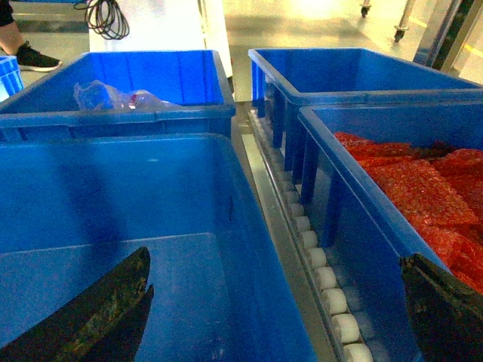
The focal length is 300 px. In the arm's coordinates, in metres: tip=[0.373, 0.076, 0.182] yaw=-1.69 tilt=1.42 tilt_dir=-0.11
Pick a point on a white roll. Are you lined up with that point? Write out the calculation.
White roll: pixel (346, 327)
Going straight down, the gripper lands at: (266, 360)
Gap right in the picture ≈ 0.101 m
Gap up in the picture ≈ 0.108 m
Picture right, in the arm's axes = (cos(yaw), sin(yaw)) = (cos(-1.69), sin(-1.69)) = (-0.119, -0.993)
Picture up, in the arm's axes = (-sin(yaw), cos(yaw)) = (0.993, -0.119)
Move = gap right × picture right + gap up × picture up = 0.101 × (-0.119, -0.993) + 0.108 × (0.993, -0.119) = (0.095, -0.113) m
New position = tip + move = (0.373, 0.076) + (0.095, -0.113) = (0.468, -0.037) m
Distance to move = √(0.095² + (-0.113)²) = 0.148 m
Lined up (within 0.02 m)? 0.148 ≥ 0.02, so no
